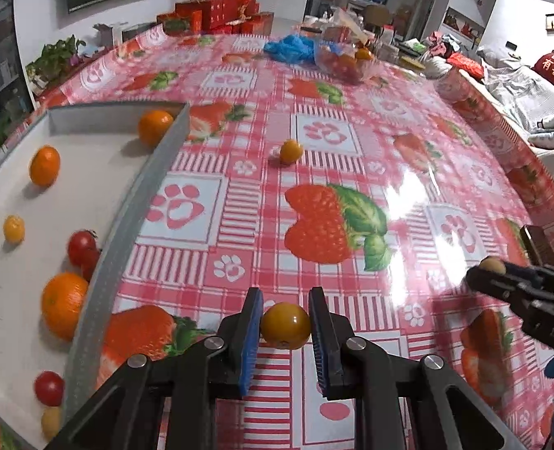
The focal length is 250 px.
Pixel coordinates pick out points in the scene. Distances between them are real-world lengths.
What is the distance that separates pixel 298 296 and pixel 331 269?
31mm

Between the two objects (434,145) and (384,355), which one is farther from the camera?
(434,145)

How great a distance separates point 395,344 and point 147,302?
0.159 m

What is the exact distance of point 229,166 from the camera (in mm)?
214

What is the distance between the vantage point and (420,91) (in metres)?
0.457

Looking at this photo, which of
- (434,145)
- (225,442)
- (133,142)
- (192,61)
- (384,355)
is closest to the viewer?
(384,355)

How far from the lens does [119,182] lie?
7.34 inches

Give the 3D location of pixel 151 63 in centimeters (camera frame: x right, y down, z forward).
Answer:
(-24.0, -30.5, 36.9)

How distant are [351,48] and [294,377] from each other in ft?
1.779

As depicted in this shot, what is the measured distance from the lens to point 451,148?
0.310 meters

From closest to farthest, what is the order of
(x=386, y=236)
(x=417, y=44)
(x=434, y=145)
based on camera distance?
1. (x=386, y=236)
2. (x=434, y=145)
3. (x=417, y=44)

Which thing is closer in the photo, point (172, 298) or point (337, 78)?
point (172, 298)

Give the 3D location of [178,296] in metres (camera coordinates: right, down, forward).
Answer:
(-0.060, 0.044, 0.143)

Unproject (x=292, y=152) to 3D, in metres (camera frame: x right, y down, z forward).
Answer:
(0.013, -0.063, 0.217)

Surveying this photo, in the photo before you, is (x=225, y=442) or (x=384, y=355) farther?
(x=225, y=442)

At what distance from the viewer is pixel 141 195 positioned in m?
0.156

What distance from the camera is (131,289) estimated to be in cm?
14.1

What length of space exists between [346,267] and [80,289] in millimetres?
167

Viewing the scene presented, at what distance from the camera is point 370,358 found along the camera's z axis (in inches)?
2.69

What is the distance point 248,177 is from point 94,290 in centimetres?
14.6

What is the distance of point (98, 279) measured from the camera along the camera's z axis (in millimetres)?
110

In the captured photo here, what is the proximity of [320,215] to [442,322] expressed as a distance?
0.126 metres

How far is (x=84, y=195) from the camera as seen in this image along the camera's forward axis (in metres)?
0.173
